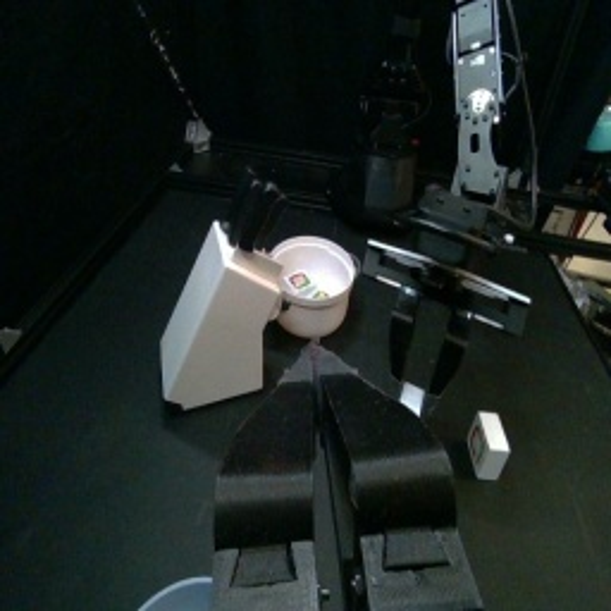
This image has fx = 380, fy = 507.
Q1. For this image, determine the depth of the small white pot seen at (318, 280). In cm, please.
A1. about 58.3 cm

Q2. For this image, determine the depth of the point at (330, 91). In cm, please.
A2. about 90.8 cm

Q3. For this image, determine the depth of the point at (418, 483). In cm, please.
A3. about 6.2 cm

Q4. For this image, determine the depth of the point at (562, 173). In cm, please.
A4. about 86.3 cm

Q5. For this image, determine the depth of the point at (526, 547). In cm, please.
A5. about 36.4 cm

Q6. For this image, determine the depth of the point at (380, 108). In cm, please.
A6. about 64.2 cm

